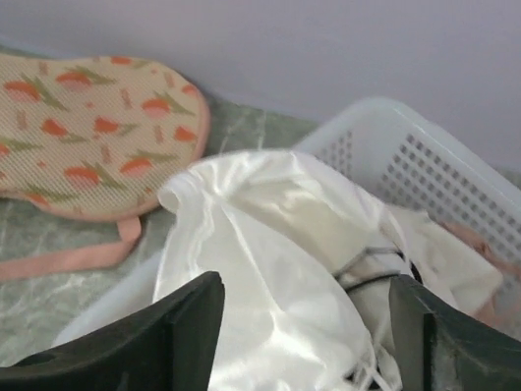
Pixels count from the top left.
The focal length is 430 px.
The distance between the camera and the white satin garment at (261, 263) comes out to 0.263 m.
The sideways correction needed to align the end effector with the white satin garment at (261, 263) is 0.032 m left.
